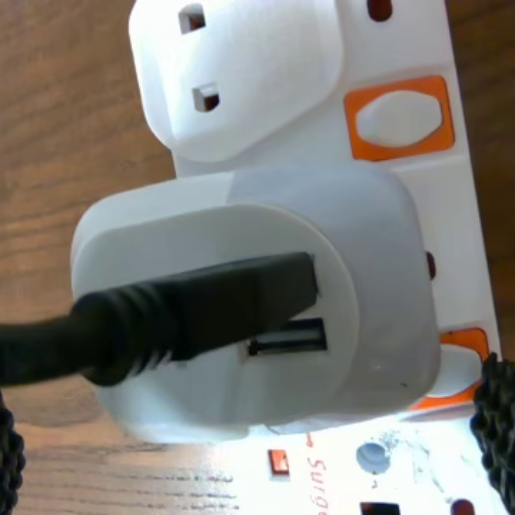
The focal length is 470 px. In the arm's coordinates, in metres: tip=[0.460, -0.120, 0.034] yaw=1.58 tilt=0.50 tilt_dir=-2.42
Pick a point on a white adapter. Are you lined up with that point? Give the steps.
White adapter: pixel (185, 223)
Spot straight below the gripper: (229, 426)
Error right in the picture ~ -0.001 m
Error up in the picture ~ 0.041 m
Picture right, in the arm's axes = (cos(yaw), sin(yaw)) = (cos(1.58), sin(1.58)) = (-0.009, 1.000)
Picture up, in the arm's axes = (-sin(yaw), cos(yaw)) = (-1.000, -0.009)
Move = error right * picture right + error up * picture up = -0.001 * (-0.009, 1.000) + 0.041 * (-1.000, -0.009) = (-0.041, -0.001) m
New position = tip + move = (0.460, -0.120) + (-0.041, -0.001) = (0.419, -0.121) m
Distance to move = sqrt((-0.041)**2 + (-0.001)**2) = 0.041 m
Lined up (within 0.02 m)? 0.041 >= 0.02, so no
